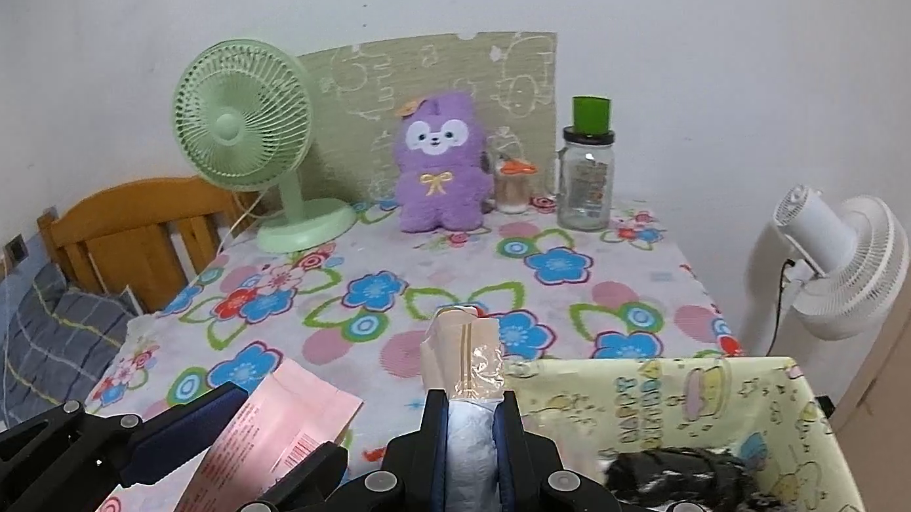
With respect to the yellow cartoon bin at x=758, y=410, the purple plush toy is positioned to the left in the frame.
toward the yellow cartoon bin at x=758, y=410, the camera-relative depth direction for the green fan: closer
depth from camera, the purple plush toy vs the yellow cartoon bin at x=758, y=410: farther
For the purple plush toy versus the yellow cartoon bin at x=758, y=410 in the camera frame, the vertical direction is up.
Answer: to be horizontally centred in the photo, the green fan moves right.
